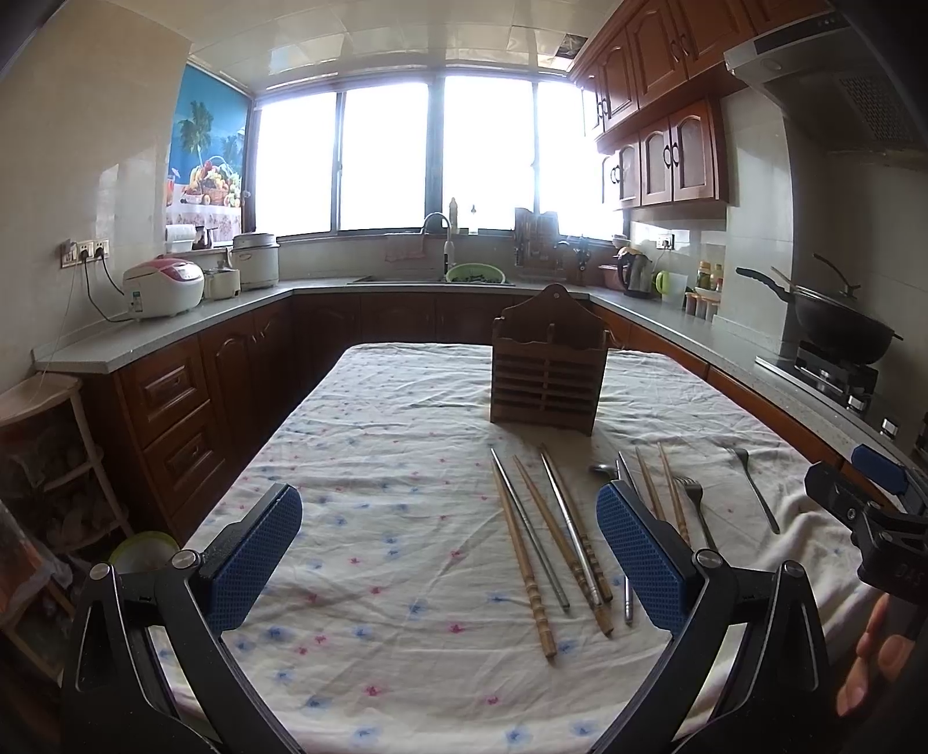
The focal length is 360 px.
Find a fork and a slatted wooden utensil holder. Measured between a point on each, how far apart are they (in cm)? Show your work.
Fork: pixel (694, 490), depth ≈ 29.8 cm
Slatted wooden utensil holder: pixel (549, 344), depth ≈ 42.3 cm
Gap across the image ≈ 21.0 cm
Depth gap = 42.3 − 29.8 = 12.5 cm
Straight-line distance = √(gap across the image² + depth gap²) = √(21.0² + 12.5²) = 24.4 cm
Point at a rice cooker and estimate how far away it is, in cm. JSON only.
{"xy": [159, 286], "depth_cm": 91.9}
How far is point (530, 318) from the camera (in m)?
0.479
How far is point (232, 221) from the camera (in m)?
1.931
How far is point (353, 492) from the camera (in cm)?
33.2
